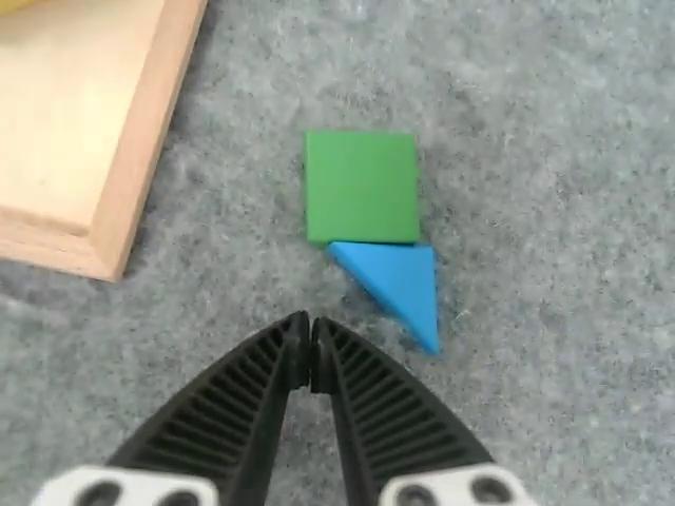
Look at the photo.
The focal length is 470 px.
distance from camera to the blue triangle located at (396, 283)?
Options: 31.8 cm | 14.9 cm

14.9 cm

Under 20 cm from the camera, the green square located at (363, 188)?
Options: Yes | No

Yes

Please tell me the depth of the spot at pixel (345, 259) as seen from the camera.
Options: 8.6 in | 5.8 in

5.8 in

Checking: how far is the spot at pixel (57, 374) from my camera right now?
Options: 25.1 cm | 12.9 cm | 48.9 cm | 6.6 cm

12.9 cm

